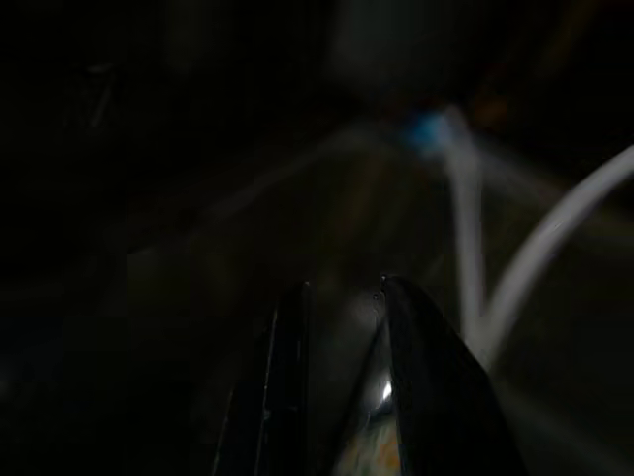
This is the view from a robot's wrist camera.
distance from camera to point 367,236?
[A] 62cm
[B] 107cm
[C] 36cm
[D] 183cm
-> [C] 36cm
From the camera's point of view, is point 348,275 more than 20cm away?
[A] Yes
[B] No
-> [A] Yes
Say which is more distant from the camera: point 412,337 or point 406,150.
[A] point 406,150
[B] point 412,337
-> [A] point 406,150
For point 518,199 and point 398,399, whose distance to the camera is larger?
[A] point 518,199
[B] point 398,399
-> [A] point 518,199
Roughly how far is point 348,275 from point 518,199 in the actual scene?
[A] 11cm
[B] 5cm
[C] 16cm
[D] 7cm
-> [C] 16cm
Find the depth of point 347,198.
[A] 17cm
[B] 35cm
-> [B] 35cm
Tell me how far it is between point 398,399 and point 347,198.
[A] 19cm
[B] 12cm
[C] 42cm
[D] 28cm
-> [D] 28cm
